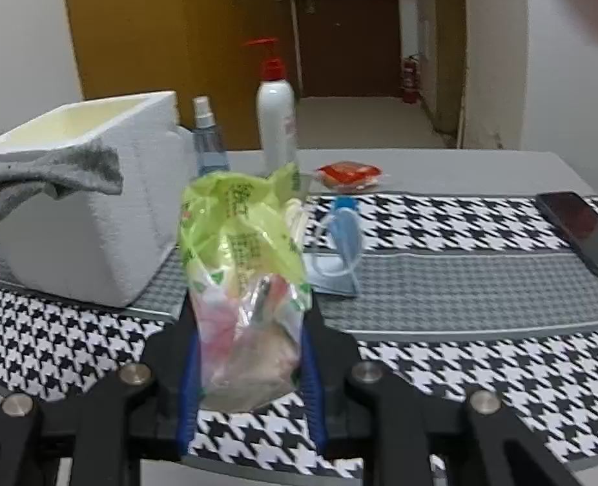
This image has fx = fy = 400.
Query: Let me know the depth of point (547,88).
A: 114.4 centimeters
B: 165.4 centimeters
Result: A: 114.4 centimeters
Query: Tell me the distance from the camera to point (14,180).
A: 14.6 centimeters
B: 10.3 centimeters
C: 20.8 centimeters
Result: A: 14.6 centimeters
Query: Camera distance of point (279,256)?
A: 11.6 centimeters
B: 19.5 centimeters
C: 32.6 centimeters
Result: A: 11.6 centimeters
Query: dist point (279,256) to point (349,165)?
A: 197.0 centimeters
B: 91.8 centimeters
C: 42.8 centimeters
Result: C: 42.8 centimeters
Query: Estimate the true distance between point (14,180) and point (547,380).
A: 36.2 centimeters
B: 79.7 centimeters
Result: A: 36.2 centimeters
Query: What distance separates point (547,380) from the camera?
A: 24.6 centimeters
B: 12.4 centimeters
Result: A: 24.6 centimeters
Query: Which one is less deep in the scene, point (422,386) or point (88,93)?
A: point (88,93)
B: point (422,386)
Result: B: point (422,386)
